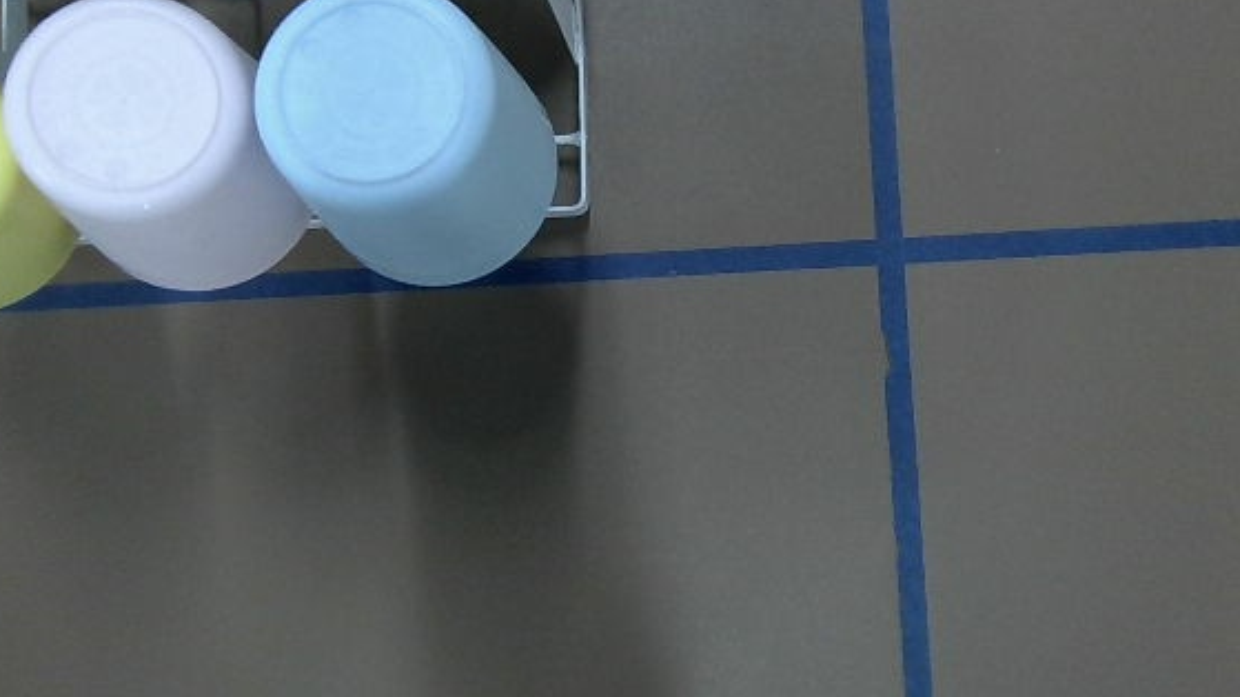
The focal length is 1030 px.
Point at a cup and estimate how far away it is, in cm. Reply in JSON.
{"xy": [129, 116], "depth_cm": 24.5}
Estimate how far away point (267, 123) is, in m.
0.24
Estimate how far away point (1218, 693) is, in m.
0.36
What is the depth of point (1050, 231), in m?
0.38
